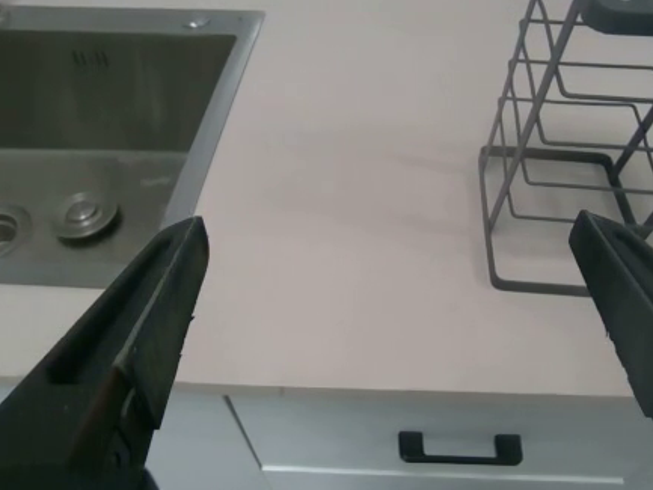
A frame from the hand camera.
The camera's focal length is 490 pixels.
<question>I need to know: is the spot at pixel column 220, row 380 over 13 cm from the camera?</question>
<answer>yes</answer>
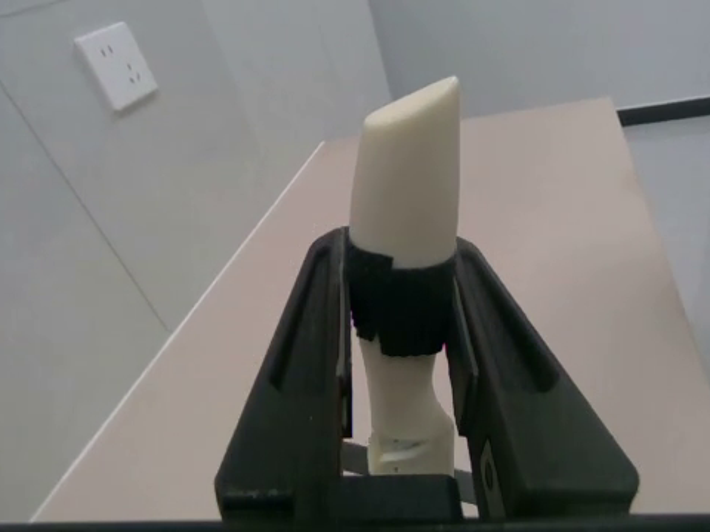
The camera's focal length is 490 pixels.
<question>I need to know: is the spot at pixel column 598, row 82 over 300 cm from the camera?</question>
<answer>no</answer>
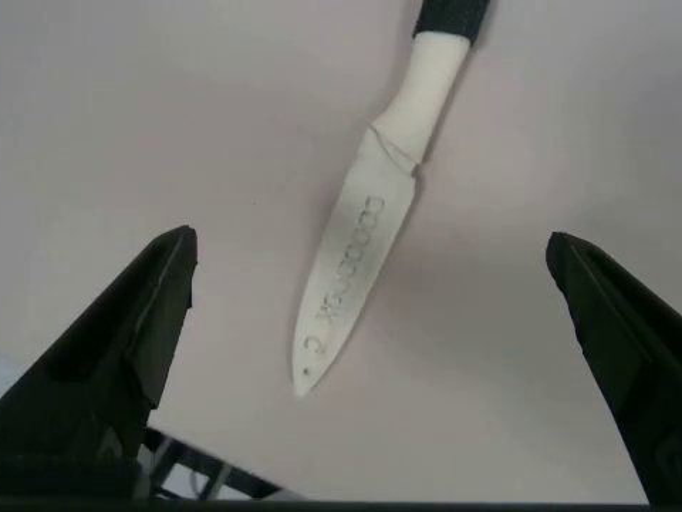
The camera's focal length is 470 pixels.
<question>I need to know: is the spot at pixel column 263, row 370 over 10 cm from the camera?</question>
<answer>yes</answer>
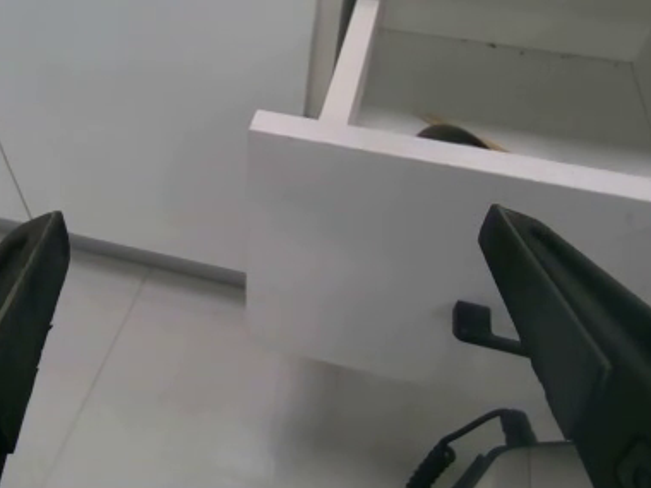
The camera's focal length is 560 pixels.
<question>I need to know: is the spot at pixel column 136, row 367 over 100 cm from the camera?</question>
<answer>no</answer>
